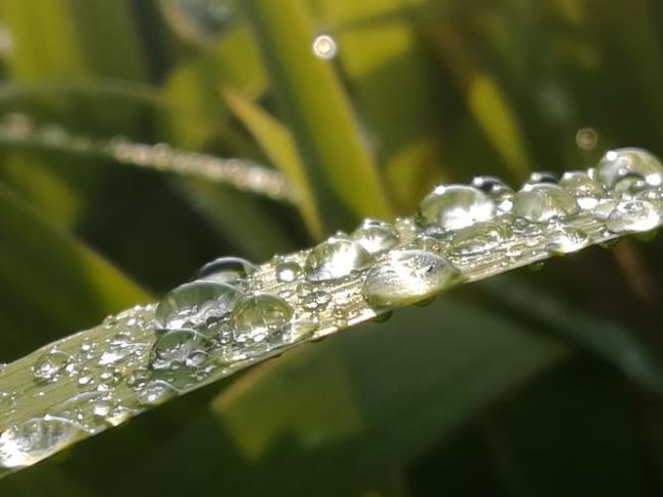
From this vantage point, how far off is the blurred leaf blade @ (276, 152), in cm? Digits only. 10.0
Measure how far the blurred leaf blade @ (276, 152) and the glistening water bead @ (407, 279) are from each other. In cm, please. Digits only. 4.0
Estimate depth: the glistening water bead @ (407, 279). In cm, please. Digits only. 6.2
